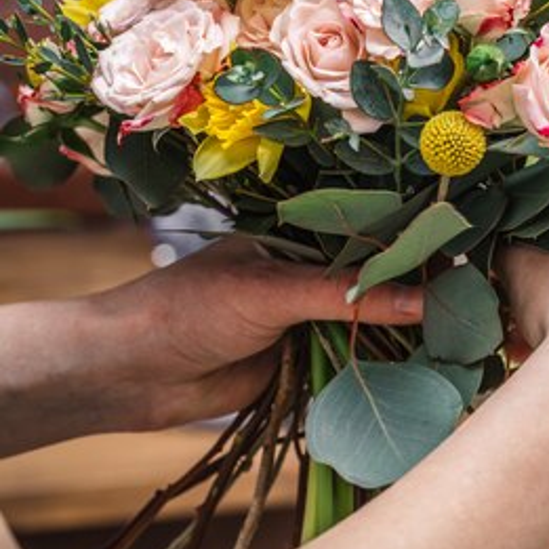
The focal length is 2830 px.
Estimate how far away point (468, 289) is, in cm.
126.2
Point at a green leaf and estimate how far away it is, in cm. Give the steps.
Pixel: (381, 421)
Opposite edges: (308, 446), (457, 394)
Span in pixels = √((457 - 308)² + (446 - 394)²) = 158 px
Actual span ≈ 7.0 cm
Distance = focal length × actual span / span in pixels = 2830 × 7.0 / 158 = 125.4 cm
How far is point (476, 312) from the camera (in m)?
1.261
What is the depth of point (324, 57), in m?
1.227
